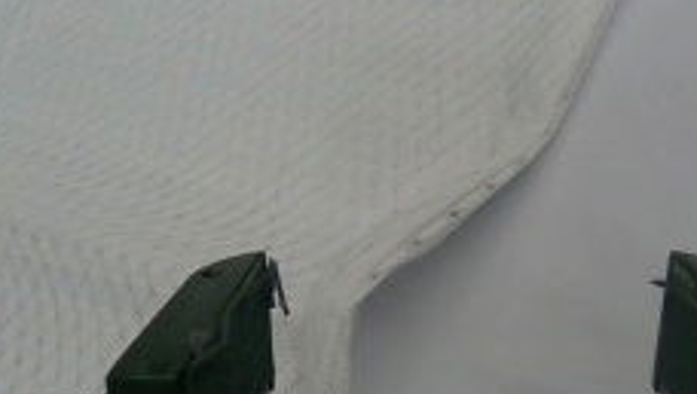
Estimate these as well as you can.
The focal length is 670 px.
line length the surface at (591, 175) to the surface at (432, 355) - 6 cm.
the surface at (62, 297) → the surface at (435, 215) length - 10 cm.
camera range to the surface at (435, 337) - 15 cm.
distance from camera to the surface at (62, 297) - 17 cm.
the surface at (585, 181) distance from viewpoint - 17 cm.
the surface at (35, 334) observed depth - 17 cm.
